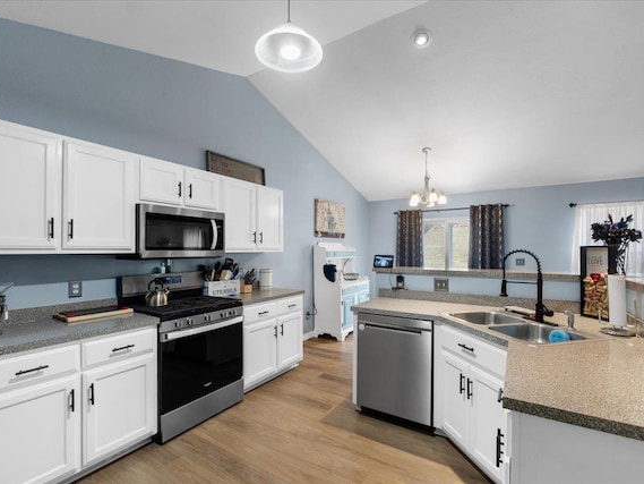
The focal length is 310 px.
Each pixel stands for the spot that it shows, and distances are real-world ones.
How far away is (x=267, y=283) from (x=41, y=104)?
2545mm

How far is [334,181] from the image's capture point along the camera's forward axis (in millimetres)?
5669

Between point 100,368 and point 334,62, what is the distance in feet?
11.5

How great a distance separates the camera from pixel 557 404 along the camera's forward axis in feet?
2.85

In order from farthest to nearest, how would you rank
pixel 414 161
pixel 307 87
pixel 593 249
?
1. pixel 414 161
2. pixel 307 87
3. pixel 593 249

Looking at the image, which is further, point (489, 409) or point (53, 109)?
point (53, 109)

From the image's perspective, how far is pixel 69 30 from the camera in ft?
7.52

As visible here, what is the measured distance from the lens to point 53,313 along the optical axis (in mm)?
2240

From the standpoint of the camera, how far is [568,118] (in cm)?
374

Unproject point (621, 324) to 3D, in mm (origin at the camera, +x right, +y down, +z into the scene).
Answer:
(1581, 435, 1595)

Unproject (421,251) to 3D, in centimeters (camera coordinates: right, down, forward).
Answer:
(209, 19, 640)

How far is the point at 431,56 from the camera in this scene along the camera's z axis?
3206 mm

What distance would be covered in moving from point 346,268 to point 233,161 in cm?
282

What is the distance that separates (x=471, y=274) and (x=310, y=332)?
2871 millimetres

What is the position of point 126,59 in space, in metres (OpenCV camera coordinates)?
(-1.67, -1.56, 2.67)

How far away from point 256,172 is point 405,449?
3273mm

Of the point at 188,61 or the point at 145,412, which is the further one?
the point at 188,61

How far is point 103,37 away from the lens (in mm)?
2457

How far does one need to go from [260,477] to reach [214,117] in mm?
3355

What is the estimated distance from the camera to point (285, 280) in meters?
4.41

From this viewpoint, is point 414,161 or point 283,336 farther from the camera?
point 414,161

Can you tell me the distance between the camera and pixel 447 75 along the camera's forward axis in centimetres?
340

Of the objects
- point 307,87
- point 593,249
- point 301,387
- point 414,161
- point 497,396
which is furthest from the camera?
point 414,161
